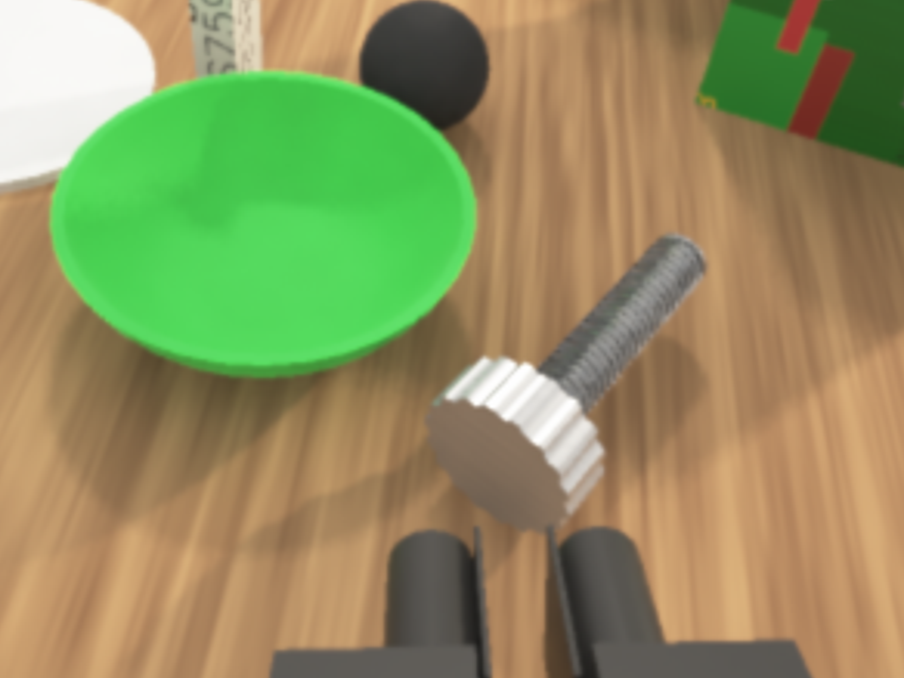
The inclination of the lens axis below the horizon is 51°.
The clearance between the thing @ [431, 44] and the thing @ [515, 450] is 0.072 metres.
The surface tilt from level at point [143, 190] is 47°.
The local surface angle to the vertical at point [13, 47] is 90°.
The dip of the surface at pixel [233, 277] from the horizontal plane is 0°.
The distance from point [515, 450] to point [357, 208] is 0.103 metres.
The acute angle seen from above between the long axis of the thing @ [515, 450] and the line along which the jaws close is 51°.
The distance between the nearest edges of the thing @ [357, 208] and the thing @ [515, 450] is 0.016 metres.
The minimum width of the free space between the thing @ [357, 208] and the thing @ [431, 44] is 0.011 metres.
